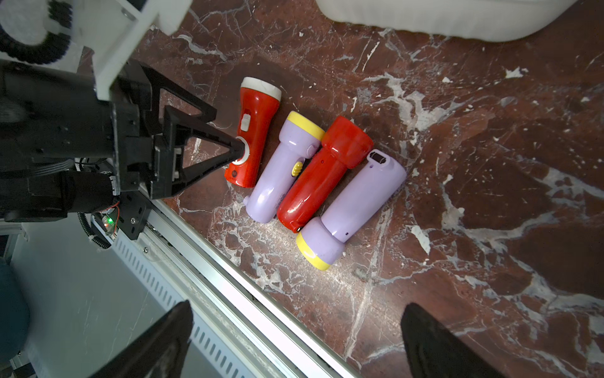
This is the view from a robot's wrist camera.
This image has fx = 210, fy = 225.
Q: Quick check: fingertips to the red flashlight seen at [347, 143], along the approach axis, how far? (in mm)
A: About 134 millimetres, forward only.
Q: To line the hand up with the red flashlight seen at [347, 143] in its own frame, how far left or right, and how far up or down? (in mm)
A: In the tool frame, pointing the fingers straight at the red flashlight seen at [347, 143] calls for a shift of 47 millimetres to the right and 35 millimetres up.
